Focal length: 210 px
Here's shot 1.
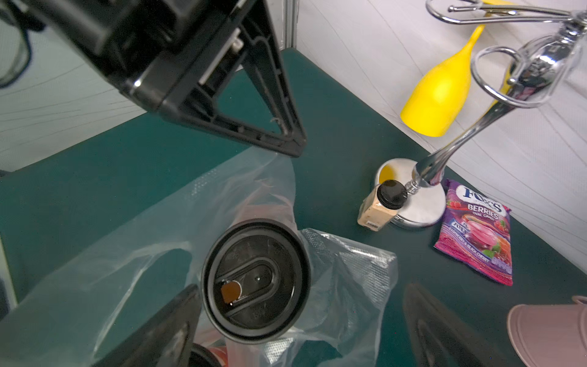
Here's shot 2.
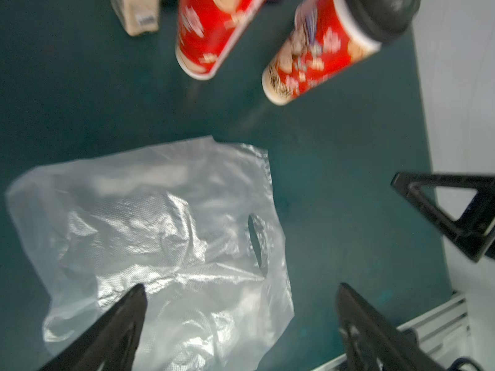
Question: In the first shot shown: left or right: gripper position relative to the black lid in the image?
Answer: Left.

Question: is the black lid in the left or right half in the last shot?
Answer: Right.

